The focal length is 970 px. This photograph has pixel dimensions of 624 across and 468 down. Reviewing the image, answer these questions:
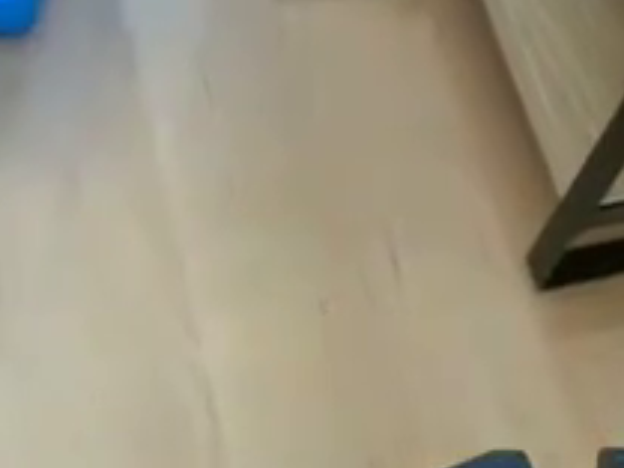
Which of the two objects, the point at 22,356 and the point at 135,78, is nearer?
the point at 22,356

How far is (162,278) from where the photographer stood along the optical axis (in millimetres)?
288

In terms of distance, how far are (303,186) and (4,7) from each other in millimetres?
99

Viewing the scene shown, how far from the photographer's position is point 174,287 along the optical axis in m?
0.286

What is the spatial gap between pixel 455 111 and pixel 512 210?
4.1 centimetres

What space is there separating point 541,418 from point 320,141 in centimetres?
11.2

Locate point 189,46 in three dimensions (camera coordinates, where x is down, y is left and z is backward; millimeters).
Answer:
(-60, 38, -331)

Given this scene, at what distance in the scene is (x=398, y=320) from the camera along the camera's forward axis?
0.287 meters

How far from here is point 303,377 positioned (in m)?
0.276

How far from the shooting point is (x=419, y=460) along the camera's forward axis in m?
0.266

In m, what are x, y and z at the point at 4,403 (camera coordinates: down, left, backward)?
(0.045, 0.079, -0.265)

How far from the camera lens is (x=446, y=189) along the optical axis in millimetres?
312

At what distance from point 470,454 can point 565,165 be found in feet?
0.283

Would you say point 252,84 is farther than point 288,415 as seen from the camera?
Yes

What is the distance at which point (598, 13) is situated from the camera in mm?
293

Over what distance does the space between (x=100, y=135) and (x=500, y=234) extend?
0.125 metres

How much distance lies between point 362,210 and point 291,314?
0.043m

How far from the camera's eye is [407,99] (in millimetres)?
329

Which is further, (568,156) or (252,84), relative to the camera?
(252,84)

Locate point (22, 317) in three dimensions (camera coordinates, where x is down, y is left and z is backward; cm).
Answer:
(2.3, 7.7, -27.8)

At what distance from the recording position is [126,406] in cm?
26.7
